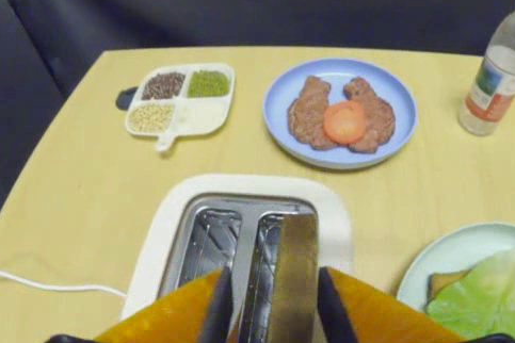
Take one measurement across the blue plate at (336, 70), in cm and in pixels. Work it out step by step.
Real span ≈ 21.1 cm
Edge pixels: (263, 114), (416, 114)
Span in pixels = 416 - 263 = 153 px
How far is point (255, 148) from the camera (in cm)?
44.4
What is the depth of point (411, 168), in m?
0.409
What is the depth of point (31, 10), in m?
0.583
